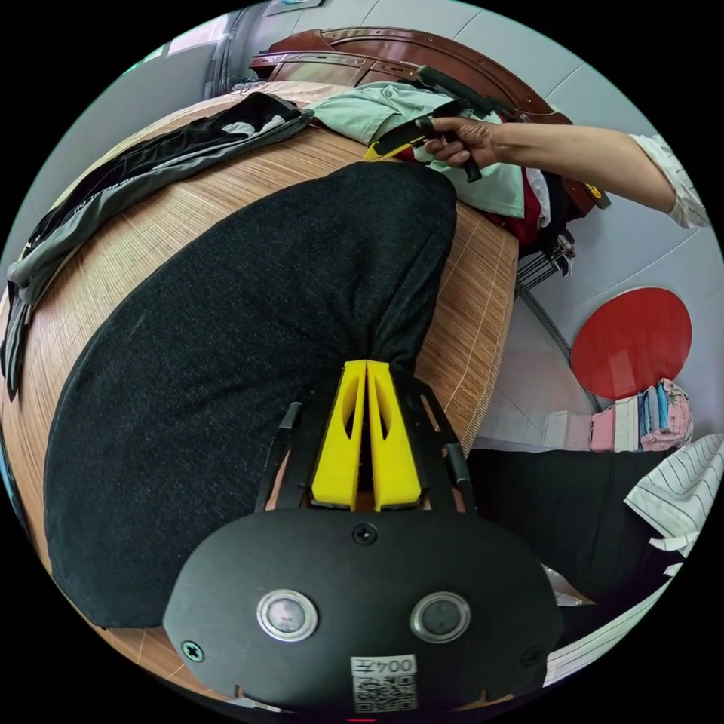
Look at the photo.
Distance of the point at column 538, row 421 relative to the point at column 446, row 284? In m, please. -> 1.557 metres.
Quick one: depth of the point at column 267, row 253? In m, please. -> 0.186 metres.
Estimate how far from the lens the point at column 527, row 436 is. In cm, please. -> 111.7 centimetres.
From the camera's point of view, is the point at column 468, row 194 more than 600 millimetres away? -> No.
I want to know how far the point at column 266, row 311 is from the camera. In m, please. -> 0.174 metres.
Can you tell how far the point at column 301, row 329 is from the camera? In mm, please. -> 179 millimetres.
